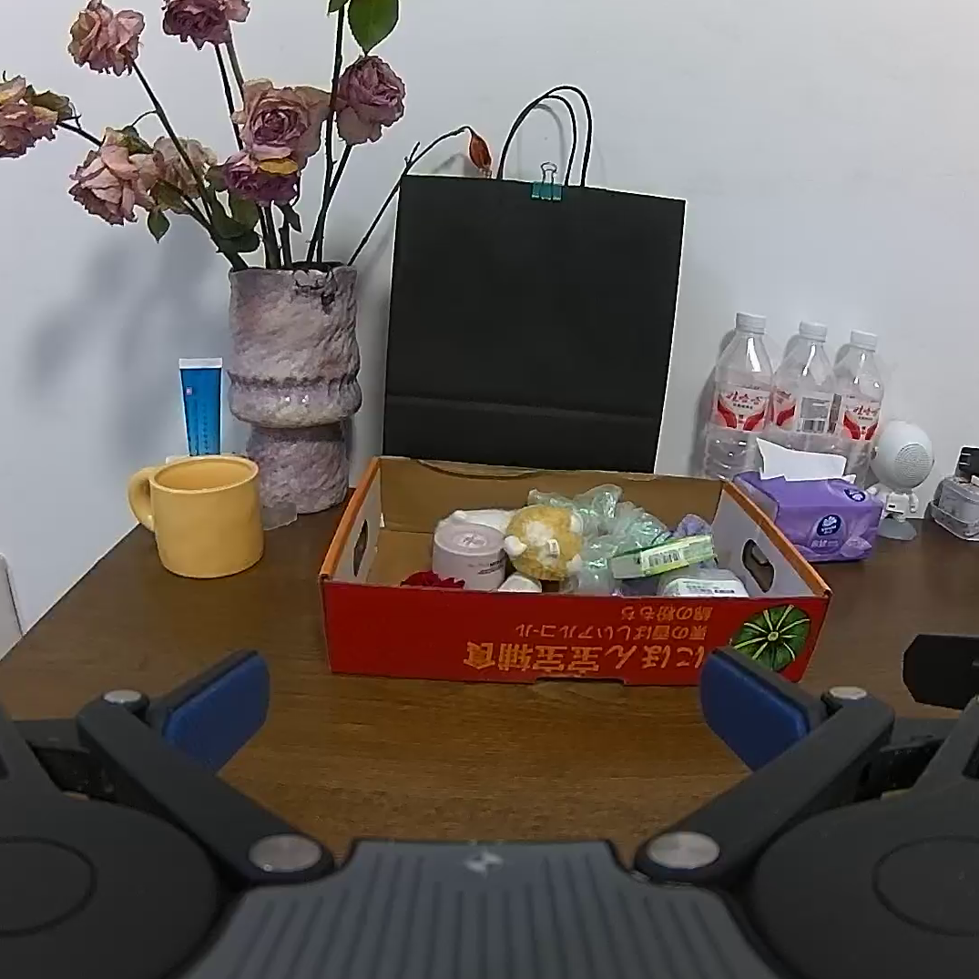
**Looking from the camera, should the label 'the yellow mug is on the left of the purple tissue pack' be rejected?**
no

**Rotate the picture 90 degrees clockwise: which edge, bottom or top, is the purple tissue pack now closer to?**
bottom

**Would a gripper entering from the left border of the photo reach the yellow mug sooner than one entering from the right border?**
yes

